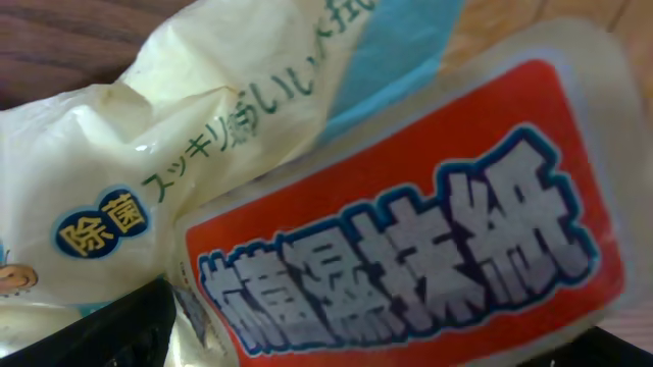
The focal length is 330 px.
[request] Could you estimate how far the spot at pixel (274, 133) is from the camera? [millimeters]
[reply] 89
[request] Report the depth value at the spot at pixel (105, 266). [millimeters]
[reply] 87
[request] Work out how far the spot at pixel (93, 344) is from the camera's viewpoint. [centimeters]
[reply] 6.9
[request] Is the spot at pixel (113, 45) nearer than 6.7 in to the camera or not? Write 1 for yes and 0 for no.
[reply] 1
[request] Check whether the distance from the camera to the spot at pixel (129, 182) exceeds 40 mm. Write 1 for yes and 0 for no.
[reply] 1
